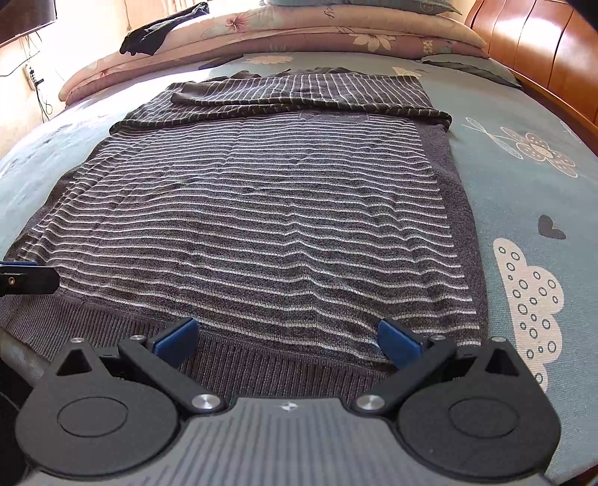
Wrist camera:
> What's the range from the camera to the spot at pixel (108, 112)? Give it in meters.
0.531 meters
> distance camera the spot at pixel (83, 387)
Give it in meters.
0.048 meters
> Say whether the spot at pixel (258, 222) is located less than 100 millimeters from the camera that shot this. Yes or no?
no
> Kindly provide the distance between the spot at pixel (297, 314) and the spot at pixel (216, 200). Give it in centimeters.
12.7 centimeters
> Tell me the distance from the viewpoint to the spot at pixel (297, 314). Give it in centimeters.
15.3 centimeters
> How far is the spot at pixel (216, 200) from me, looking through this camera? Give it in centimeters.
22.6 centimeters
